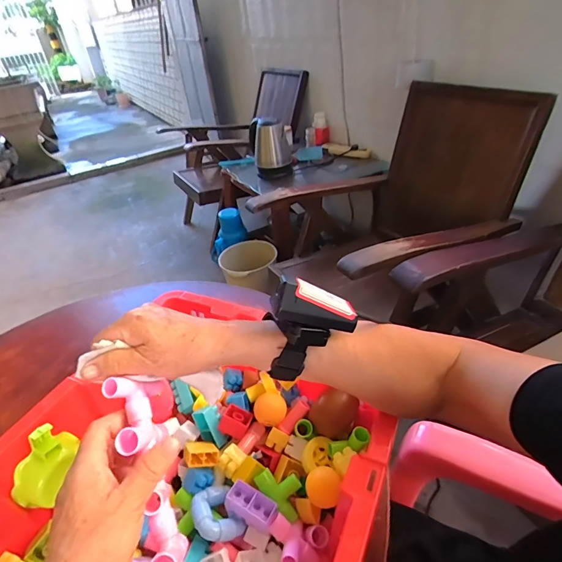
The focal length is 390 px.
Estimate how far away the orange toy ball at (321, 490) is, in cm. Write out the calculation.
Opposite edges: (323, 466), (323, 509)
True size: about 4.5 cm
Size in pixels = 509 - 466 = 43 px
Distance = focal length * true size / size in pixels = 390 * 4.5 / 43 = 40.8 cm
